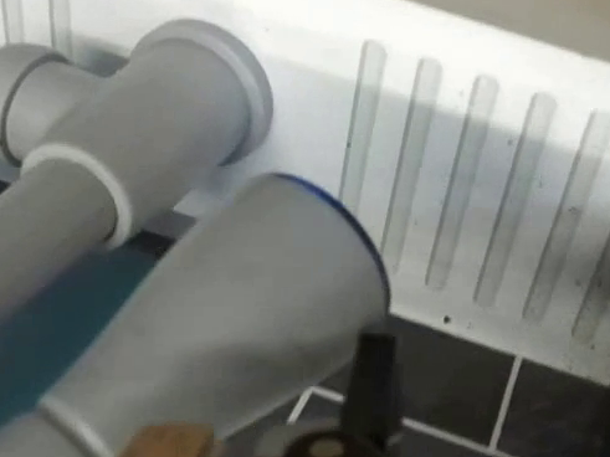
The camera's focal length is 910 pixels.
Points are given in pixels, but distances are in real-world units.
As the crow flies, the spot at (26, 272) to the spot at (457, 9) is 5.5 inches.
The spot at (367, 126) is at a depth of 11.7 inches.
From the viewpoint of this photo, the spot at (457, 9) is 10.6 inches away.
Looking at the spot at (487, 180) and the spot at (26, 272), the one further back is the spot at (487, 180).
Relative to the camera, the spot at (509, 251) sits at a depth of 11.8 inches.
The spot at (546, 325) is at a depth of 12.1 inches.
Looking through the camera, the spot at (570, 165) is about 10.8 inches away.
